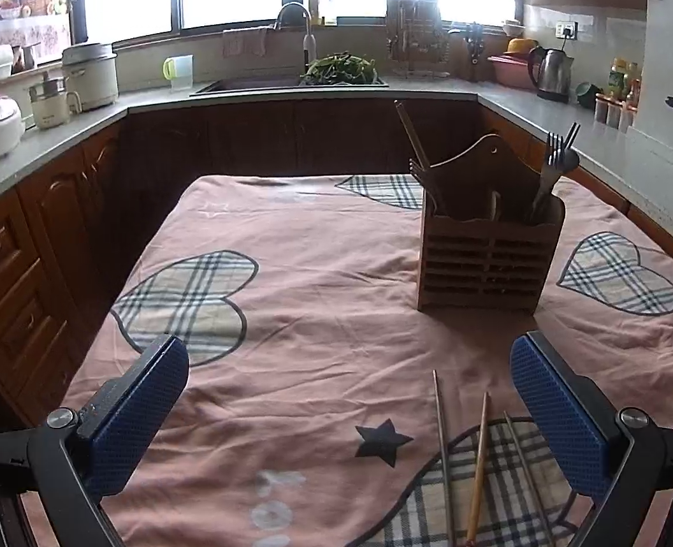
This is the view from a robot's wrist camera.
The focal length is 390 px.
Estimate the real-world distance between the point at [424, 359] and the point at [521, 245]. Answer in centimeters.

Roughly 15.2 centimeters

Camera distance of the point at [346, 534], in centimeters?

Roughly 23.4 centimeters

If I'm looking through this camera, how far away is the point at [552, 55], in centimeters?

Roughly 127.6 centimeters

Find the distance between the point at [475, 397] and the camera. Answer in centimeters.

Roughly 32.9 centimeters

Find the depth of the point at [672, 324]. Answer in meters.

Roughly 0.356 meters

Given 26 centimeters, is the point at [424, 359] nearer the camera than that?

No

